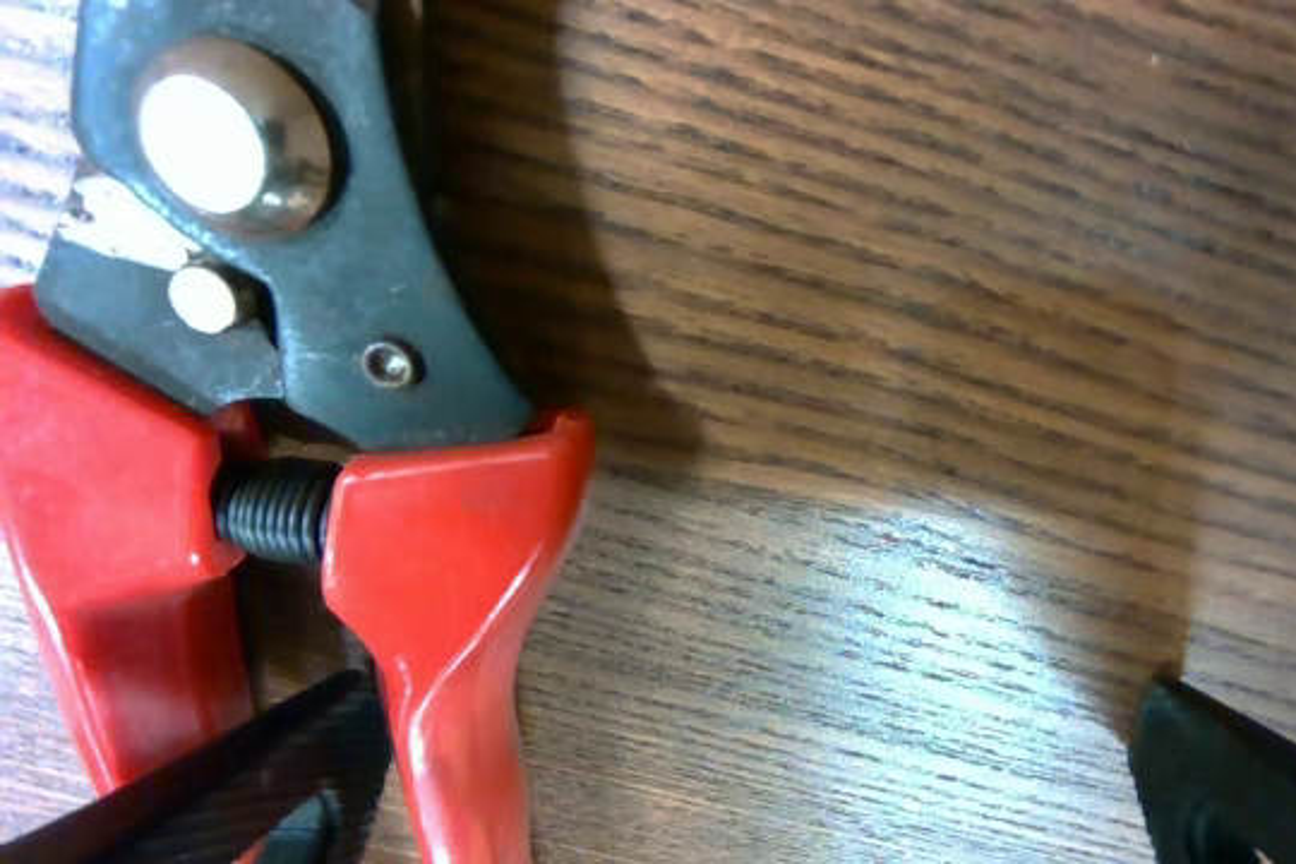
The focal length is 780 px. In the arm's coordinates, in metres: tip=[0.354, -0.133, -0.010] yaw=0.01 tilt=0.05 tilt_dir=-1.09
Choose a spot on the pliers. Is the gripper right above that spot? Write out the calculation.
Pliers: at (243, 298)
Going straight down, the gripper lands at: (759, 699)
Error right in the image ≈ -0.041 m
Error up in the image ≈ 0.055 m
Image right, in the arm's axes = (cos(yaw), sin(yaw)) = (cos(0.01), sin(0.01)) = (1.000, 0.010)
Image up, in the arm's axes = (-sin(yaw), cos(yaw)) = (-0.010, 1.000)
Move = error right * image right + error up * image up = -0.041 * (1.000, 0.010) + 0.055 * (-0.010, 1.000) = (-0.042, 0.055) m
New position = tip + move = (0.354, -0.133) + (-0.042, 0.055) = (0.312, -0.078) m
Length of the move = sqrt((-0.042)^2 + 0.055^2) = 0.069 m
Lined up (within 0.02 m)? 0.069 >= 0.02, so no
